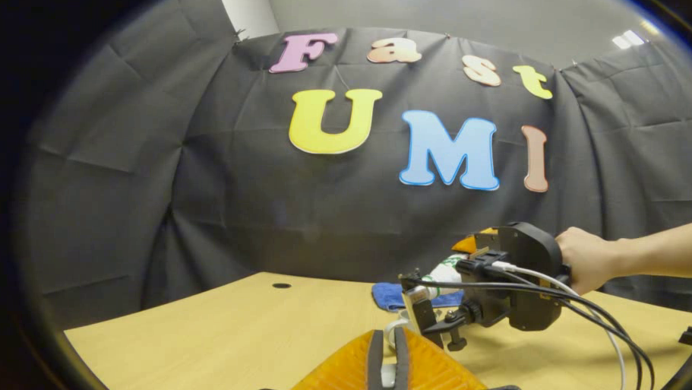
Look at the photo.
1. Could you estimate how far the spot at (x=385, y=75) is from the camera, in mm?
Around 912 mm
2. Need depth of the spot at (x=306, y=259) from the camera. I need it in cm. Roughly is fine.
Around 82 cm
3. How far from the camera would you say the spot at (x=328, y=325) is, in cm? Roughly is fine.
Around 42 cm
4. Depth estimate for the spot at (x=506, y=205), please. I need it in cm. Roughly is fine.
Around 75 cm
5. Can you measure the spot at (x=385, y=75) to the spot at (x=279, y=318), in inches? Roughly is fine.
Around 40 in
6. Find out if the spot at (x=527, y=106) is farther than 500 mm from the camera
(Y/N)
Y
